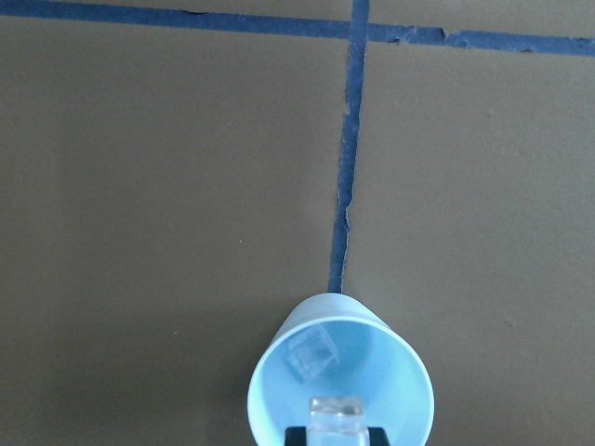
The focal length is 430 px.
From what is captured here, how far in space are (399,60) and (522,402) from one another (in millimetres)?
219

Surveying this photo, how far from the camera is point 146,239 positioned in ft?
0.85

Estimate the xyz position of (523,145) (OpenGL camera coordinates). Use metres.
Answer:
(0.131, 0.044, -0.250)

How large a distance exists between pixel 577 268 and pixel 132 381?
0.911 ft

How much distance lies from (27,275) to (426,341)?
245 mm

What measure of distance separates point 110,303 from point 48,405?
0.254 ft

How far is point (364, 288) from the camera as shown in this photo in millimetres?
258

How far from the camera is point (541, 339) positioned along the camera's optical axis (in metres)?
0.26

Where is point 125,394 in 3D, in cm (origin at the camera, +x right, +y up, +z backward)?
(-10.7, -10.7, -26.6)

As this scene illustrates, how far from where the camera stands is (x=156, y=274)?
0.852ft

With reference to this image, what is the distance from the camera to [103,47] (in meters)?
0.25

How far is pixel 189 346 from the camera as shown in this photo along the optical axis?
10.34 inches

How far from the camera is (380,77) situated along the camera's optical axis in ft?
0.81

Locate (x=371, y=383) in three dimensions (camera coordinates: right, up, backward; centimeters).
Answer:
(4.0, -8.9, -23.6)

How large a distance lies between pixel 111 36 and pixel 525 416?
13.24 inches

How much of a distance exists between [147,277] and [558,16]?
0.929ft

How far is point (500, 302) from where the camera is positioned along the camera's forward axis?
10.13 inches

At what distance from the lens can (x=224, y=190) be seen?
25.5 cm
